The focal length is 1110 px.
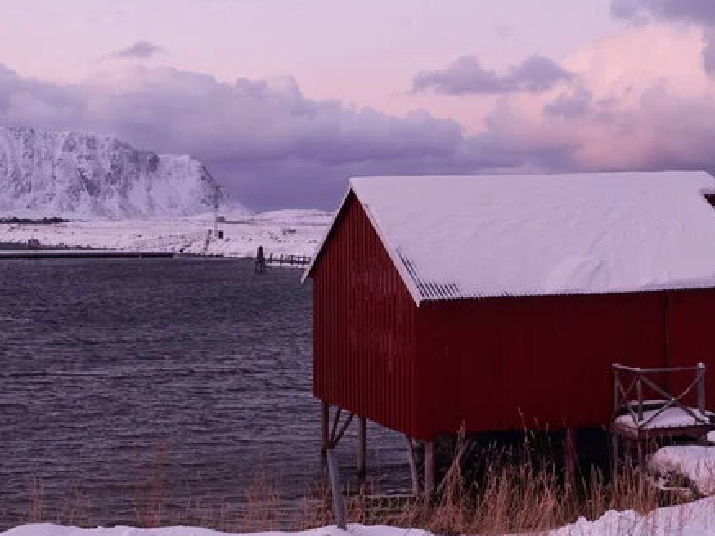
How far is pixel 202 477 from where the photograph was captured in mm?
23802

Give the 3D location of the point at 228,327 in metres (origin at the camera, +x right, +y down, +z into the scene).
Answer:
(-6.45, 2.98, 55.74)

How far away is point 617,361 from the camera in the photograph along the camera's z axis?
20.9 meters

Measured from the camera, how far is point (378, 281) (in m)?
21.5

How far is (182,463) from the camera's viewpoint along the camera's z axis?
2530 centimetres

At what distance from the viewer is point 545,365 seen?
20.5 meters

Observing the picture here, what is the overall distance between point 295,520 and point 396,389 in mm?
3030

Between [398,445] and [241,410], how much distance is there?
6011 mm

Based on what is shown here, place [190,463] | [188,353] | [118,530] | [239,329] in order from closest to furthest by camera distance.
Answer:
[118,530] < [190,463] < [188,353] < [239,329]

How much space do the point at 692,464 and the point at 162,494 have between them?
1029cm

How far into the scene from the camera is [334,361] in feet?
79.1

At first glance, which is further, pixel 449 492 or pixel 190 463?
pixel 190 463

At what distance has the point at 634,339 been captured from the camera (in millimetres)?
21089

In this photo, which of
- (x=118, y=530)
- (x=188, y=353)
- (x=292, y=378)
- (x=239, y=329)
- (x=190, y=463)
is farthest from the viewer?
(x=239, y=329)

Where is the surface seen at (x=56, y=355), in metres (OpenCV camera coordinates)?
(-12.18, 3.54, 45.40)

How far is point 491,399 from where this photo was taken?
20.2 m

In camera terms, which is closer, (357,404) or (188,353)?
(357,404)

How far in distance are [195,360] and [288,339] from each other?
7378 mm

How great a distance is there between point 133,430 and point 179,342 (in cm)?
2059

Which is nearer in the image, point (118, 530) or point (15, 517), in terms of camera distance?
point (118, 530)

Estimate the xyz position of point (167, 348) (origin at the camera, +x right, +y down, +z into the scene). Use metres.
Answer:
(-8.08, 3.45, 47.60)

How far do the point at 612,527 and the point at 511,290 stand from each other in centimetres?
966

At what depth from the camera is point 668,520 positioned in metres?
10.7
